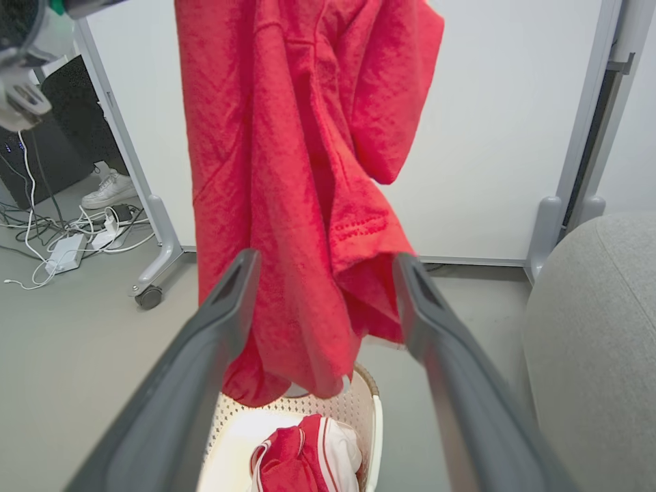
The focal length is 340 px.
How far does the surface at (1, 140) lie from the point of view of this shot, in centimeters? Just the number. 136.5
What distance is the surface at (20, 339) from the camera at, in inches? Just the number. 32.5
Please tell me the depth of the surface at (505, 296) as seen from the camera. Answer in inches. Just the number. 30.8
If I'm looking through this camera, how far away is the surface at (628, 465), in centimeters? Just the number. 23.5
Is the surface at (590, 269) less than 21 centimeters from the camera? no
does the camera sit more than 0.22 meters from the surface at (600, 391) yes
